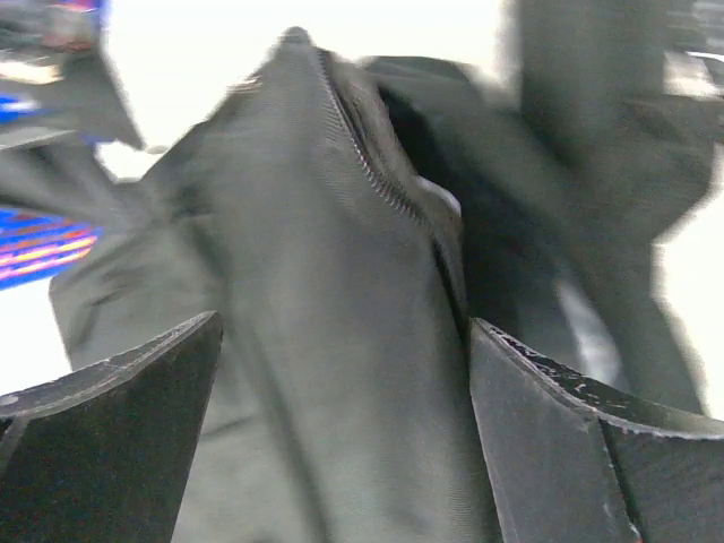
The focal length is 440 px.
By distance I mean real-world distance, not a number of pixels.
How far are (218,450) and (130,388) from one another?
19.4 cm

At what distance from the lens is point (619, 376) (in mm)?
215

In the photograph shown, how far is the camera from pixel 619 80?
0.20 meters

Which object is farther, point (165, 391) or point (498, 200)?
point (498, 200)

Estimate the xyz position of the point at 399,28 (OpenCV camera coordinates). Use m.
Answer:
(0.024, -0.152, 0.272)

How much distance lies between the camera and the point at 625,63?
0.655 ft

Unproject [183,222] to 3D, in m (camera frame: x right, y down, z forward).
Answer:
(-0.103, -0.030, 0.258)

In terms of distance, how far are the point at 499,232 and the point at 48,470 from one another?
200 millimetres

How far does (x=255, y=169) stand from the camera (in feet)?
0.76

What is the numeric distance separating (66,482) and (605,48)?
249 mm

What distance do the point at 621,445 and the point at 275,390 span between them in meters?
0.20

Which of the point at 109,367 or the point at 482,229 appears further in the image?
the point at 482,229

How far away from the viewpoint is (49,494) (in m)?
0.07

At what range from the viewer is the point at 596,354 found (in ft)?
0.71

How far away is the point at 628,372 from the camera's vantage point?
21.5 cm

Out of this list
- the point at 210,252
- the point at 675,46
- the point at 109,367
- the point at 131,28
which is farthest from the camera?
the point at 131,28

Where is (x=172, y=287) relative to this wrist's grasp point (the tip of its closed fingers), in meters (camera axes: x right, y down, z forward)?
(-0.108, -0.009, 0.119)

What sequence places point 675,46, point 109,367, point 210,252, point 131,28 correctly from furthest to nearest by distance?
point 131,28, point 210,252, point 675,46, point 109,367

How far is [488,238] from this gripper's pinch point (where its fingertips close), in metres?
0.11

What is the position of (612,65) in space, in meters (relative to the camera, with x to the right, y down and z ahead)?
(0.116, -0.096, 0.201)

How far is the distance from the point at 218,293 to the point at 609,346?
0.21 m

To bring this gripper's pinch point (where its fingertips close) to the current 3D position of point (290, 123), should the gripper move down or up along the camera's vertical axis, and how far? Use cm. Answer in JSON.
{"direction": "up", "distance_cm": 8.8}

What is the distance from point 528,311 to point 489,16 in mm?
162

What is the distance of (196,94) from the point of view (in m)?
0.39

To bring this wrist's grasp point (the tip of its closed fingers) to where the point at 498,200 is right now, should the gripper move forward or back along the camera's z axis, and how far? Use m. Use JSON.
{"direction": "forward", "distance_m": 0.070}

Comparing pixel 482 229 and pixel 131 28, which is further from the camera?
pixel 131 28

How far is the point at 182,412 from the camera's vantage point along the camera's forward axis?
0.12 meters
